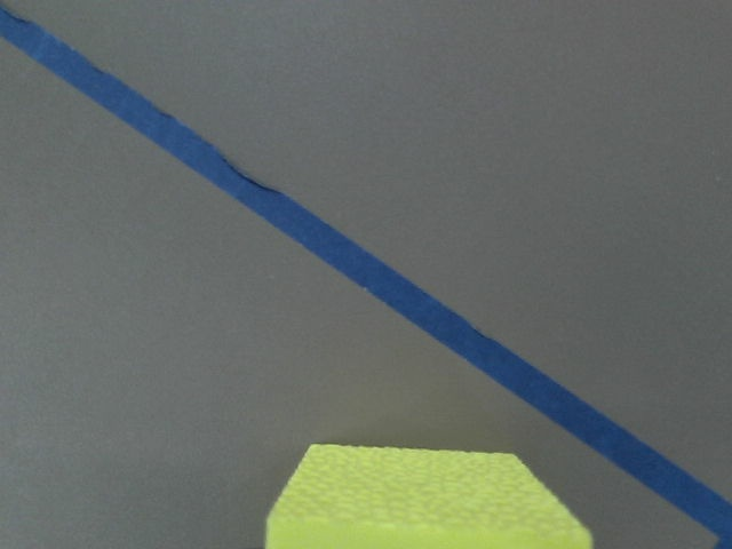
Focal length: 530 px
Question: In this picture, how far from the camera is the spot at pixel (188,454)? Answer in centimetres. Just the number.
Answer: 16.5

Question: Is the spot at pixel (320,66) less than 10 centimetres away from where the picture was taken?
Answer: No

Question: Distance of the spot at pixel (360,493) from the lens? Answer in centimetres. Just the number.
Answer: 11.8

Question: depth of the spot at pixel (650,167)
Answer in centimetres. Just the number.
Answer: 16.6

Question: From where this photo was taken, how far away is the spot at pixel (236,188)? Answer in centimetres. Just the number.
Answer: 16.9

Question: How far is the spot at pixel (265,263) from me, looking through this camera? Answer in centimetres. Just the number.
Answer: 16.8

